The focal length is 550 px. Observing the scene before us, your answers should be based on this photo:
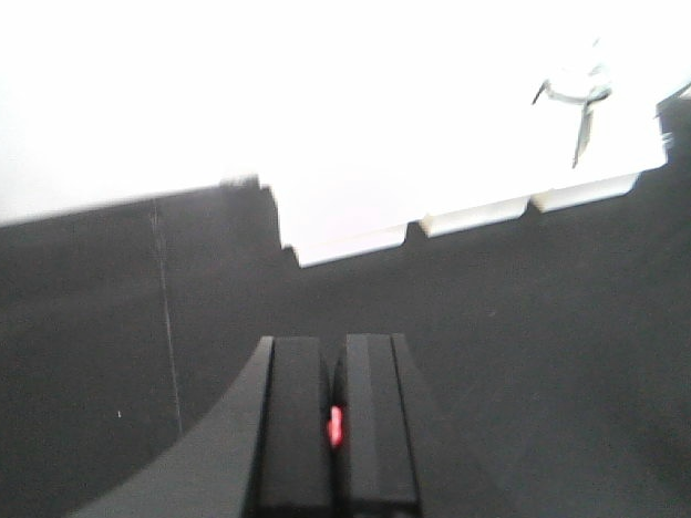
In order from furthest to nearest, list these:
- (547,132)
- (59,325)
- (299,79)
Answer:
(299,79), (547,132), (59,325)

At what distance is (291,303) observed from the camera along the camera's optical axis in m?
0.578

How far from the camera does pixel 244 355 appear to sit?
527 mm

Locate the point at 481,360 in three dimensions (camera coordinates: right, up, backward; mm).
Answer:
(127, -94, -521)

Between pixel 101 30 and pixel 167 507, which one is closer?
pixel 167 507

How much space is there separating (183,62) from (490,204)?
39.9cm

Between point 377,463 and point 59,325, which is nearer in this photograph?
point 377,463

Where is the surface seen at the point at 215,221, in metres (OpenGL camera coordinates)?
(-0.165, 0.047, -0.686)

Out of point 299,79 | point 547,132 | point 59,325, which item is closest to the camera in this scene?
point 59,325

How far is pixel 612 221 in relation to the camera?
0.678m

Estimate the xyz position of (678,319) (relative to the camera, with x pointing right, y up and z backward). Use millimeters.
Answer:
(330, -59, -558)

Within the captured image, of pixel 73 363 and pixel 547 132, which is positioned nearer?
pixel 73 363

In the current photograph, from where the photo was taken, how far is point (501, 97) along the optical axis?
0.695 metres

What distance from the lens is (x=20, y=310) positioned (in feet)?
1.884

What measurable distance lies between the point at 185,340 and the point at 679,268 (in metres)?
0.534

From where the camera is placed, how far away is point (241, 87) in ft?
2.229

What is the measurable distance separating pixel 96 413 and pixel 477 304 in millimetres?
376

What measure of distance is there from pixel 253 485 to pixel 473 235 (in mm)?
613

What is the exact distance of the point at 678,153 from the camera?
2.627 ft

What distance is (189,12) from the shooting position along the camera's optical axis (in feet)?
1.985

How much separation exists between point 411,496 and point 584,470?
16.80 inches

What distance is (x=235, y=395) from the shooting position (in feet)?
0.311

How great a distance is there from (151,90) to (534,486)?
573 mm
